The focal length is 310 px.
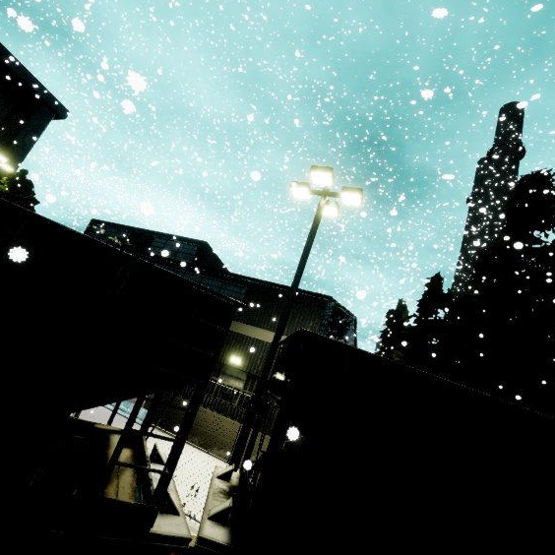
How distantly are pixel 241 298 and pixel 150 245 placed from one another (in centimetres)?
1063

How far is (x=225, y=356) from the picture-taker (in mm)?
14298

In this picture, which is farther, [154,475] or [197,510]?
[197,510]

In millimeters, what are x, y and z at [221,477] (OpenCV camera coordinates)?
(-1059, 3807, 5997)

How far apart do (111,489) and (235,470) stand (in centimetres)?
504

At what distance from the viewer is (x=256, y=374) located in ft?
44.7

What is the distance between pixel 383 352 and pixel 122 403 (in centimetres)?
1893

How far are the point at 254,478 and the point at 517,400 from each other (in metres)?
16.0

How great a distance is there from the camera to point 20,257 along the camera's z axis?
3.25 metres

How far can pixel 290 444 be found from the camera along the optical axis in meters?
13.3

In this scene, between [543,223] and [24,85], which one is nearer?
[543,223]

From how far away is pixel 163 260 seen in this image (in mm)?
17366

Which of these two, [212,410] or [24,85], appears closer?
[212,410]

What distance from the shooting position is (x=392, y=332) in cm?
2751

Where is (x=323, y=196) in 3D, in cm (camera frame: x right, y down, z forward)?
(154, -274, 1059)

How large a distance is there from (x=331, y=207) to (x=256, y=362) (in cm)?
734

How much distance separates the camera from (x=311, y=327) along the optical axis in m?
13.8

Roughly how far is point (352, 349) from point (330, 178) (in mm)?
6540

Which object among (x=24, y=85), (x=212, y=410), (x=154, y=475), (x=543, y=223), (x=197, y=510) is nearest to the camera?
(x=154, y=475)

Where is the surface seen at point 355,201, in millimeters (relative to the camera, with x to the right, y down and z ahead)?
(2581, -2529, 10379)

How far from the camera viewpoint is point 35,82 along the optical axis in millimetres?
19694

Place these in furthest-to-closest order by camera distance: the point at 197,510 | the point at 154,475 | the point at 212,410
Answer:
1. the point at 212,410
2. the point at 197,510
3. the point at 154,475

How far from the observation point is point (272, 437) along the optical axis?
4.30m
